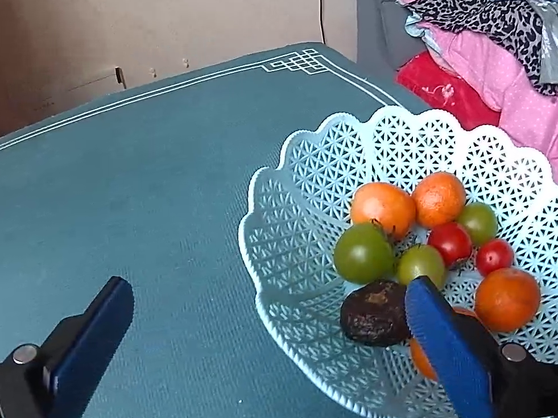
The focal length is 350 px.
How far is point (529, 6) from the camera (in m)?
0.81
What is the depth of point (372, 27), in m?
1.47
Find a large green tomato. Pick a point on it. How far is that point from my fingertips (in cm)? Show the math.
Where the fingertips would meet: at (265, 275), depth ≈ 13.1 cm
Large green tomato: at (362, 253), depth ≈ 17.7 cm
Forward = object depth - fingertip depth = 17.7 - 13.1 = 4.6 cm
Right of the fingertips ≈ 5.1 cm
Down from the fingertips ≈ 0.2 cm
Distance = √(forward² + right² + down²) = √(4.6² + 5.1² + 0.2²) = 6.9 cm
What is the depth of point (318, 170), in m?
0.23
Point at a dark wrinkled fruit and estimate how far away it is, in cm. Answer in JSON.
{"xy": [376, 312], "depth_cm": 15.2}
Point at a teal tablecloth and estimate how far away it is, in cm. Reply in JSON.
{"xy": [71, 209], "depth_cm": 26.8}
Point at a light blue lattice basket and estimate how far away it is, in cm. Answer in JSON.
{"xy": [434, 141], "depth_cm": 23.9}
